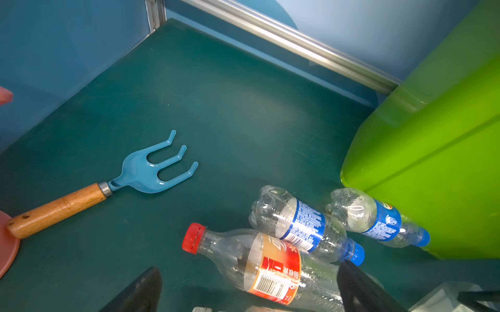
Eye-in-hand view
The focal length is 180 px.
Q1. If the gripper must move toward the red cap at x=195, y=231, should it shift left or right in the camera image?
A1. Left.

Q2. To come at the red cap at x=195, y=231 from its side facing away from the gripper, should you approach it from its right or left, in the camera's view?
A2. Left.

